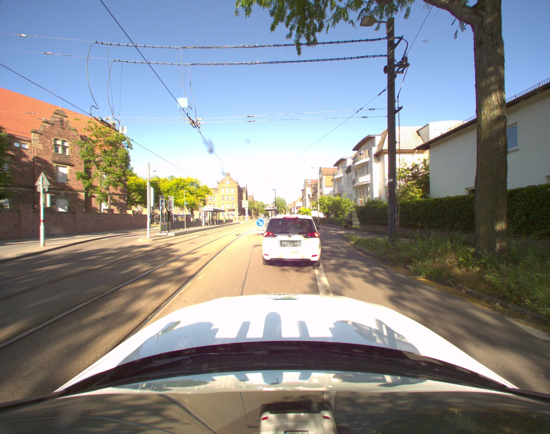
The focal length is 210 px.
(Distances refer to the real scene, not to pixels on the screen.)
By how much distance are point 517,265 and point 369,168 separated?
2352 cm

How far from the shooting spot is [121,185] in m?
32.1

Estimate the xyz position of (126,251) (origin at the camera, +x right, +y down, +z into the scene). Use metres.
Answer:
(-7.45, 1.73, 10.06)

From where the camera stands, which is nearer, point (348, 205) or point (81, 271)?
point (81, 271)

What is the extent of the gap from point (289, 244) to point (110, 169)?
3549 centimetres

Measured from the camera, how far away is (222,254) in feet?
28.3

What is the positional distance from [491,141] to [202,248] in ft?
36.1

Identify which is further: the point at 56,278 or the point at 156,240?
the point at 156,240

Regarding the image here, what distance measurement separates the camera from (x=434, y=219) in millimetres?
10184

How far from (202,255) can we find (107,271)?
10.0 ft

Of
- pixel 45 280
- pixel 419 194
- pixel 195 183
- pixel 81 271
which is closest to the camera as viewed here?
pixel 45 280

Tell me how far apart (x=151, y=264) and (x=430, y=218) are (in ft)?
41.8

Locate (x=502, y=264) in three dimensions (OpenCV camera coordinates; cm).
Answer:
(459, 98, 422)

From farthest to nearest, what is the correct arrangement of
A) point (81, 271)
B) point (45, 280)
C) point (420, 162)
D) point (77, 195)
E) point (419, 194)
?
point (77, 195) → point (420, 162) → point (419, 194) → point (81, 271) → point (45, 280)

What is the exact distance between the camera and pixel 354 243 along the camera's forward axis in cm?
1093

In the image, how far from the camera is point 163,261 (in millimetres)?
7389

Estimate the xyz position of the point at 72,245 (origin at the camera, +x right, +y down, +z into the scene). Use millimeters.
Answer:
(-12791, 1836, 12753)

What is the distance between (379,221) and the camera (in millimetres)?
15590

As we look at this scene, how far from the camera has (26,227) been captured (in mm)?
15478

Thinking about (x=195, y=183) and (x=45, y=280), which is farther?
(x=195, y=183)

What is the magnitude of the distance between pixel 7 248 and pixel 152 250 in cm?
737

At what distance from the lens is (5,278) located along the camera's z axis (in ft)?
18.5

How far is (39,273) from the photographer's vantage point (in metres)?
6.13
